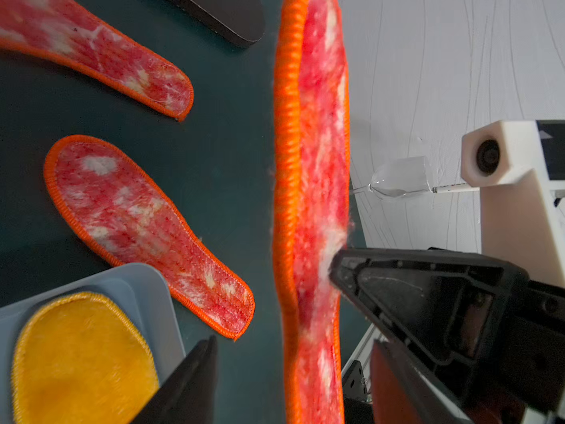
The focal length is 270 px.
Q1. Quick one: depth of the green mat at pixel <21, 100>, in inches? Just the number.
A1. 7.9

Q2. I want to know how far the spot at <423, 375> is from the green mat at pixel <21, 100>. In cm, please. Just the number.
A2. 30.7

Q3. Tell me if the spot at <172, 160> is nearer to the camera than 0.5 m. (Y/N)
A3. Y

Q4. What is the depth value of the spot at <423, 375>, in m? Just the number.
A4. 0.137

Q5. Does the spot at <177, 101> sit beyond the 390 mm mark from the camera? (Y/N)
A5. N

